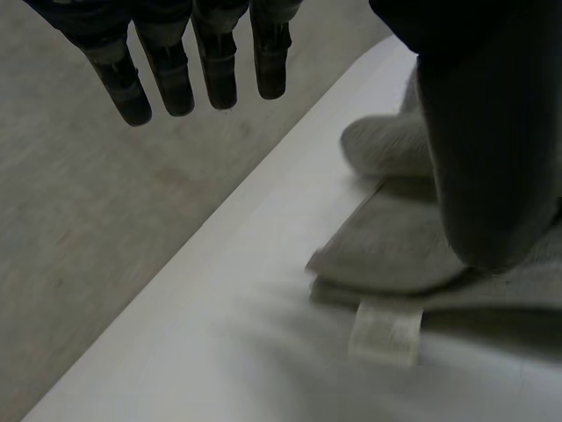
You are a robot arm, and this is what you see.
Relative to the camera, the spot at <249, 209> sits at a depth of 0.524 m.
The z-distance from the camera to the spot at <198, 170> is 0.640 m.
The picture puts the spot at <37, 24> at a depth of 0.507 m.
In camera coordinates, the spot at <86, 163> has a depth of 0.537 m.
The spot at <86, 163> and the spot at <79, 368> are 0.302 m apart.
